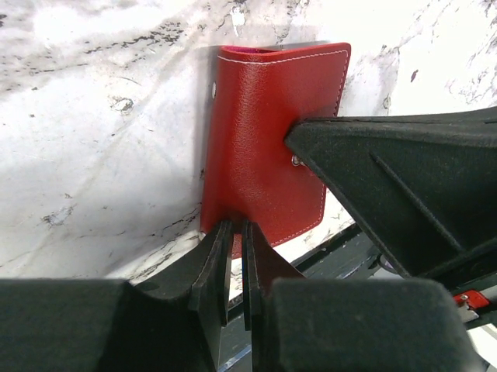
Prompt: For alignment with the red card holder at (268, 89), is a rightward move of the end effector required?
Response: Yes.

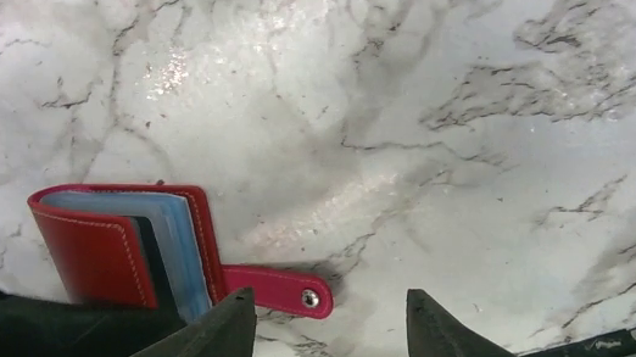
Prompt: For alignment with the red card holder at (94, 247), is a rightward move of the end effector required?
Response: No.

